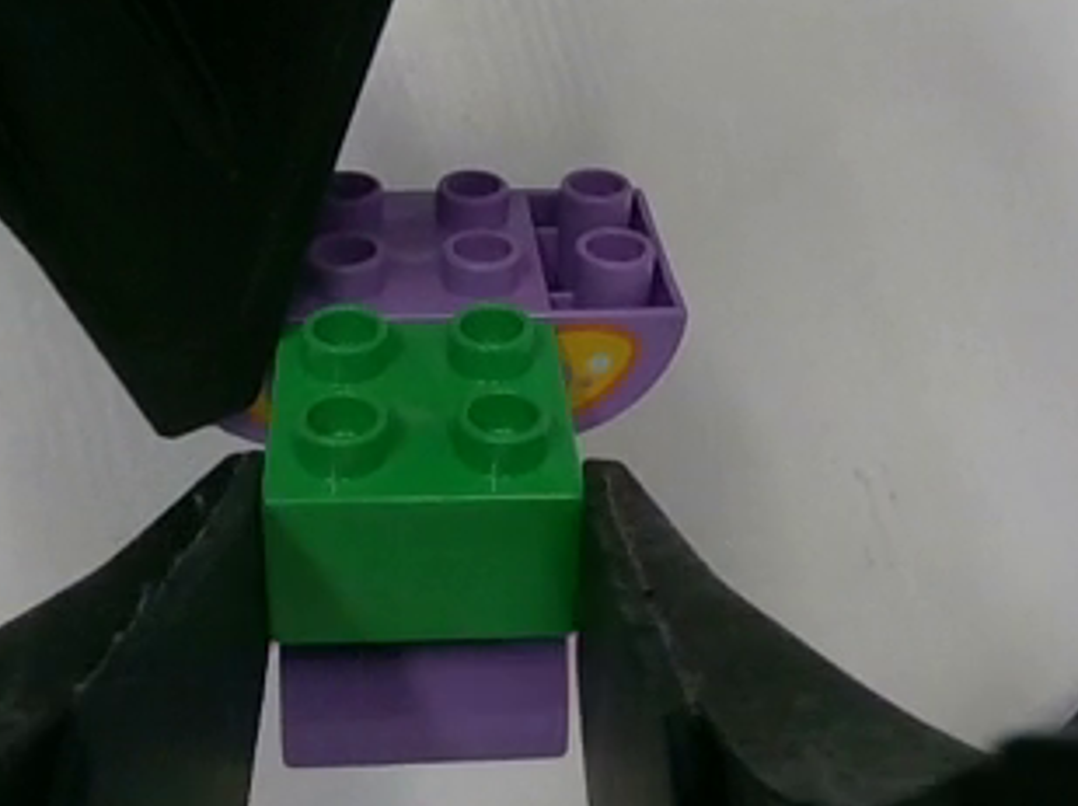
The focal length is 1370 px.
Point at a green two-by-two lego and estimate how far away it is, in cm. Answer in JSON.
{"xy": [420, 483], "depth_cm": 13.4}
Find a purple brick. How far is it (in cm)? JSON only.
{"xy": [382, 706], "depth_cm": 14.7}
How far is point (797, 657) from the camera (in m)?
0.09
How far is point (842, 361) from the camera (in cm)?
35.8
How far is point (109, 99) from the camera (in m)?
0.13
